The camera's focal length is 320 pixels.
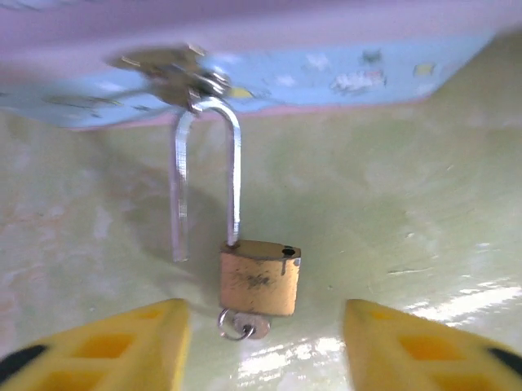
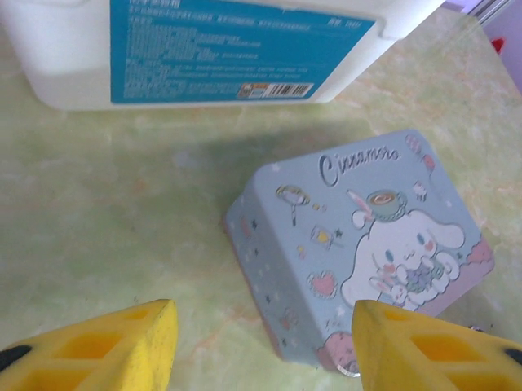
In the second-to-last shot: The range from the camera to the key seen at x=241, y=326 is 13.4 cm.
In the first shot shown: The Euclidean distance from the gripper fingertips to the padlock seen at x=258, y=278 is 2.2 cm.
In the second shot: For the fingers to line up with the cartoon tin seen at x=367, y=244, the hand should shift 6.5 cm to the right.
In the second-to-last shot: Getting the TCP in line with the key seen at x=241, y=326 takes 1.0 cm to the left and 4.1 cm down.
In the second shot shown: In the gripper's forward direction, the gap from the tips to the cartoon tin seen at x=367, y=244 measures 9.6 cm.
